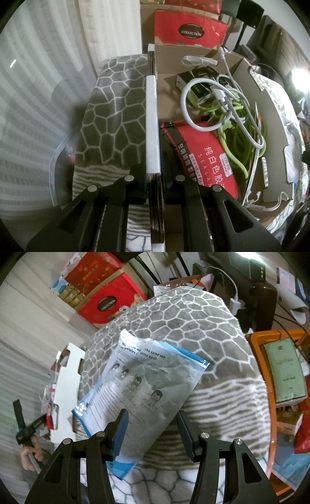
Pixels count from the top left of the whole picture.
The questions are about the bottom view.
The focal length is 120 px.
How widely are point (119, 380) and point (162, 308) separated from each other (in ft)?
0.545

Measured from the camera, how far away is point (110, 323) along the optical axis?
0.291 m

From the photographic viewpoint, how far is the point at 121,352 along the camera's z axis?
0.189 m

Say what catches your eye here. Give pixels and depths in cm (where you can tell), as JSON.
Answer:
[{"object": "patterned blanket", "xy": [194, 316], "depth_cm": 16.6}, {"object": "cardboard box", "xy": [66, 392], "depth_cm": 21.6}, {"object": "plastic bag", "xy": [143, 388], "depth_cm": 15.0}, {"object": "orange tray", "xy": [257, 360]}]

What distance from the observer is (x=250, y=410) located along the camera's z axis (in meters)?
0.088

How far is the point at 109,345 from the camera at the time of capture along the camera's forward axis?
24.9 cm

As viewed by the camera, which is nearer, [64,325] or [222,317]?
[222,317]

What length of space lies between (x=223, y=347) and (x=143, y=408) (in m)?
0.127

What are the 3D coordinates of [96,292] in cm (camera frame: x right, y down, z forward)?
(-28.0, -44.4, 42.8)

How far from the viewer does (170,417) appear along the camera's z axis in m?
0.127

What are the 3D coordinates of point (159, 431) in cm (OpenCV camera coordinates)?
(0.8, 5.8, 12.6)

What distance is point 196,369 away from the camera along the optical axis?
0.430 ft

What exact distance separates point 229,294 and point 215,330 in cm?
43.2

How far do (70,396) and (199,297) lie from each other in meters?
0.346

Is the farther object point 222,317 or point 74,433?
point 74,433

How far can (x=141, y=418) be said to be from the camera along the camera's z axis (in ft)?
0.449

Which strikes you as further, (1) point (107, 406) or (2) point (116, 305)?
(2) point (116, 305)

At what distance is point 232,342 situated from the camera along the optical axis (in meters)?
0.125
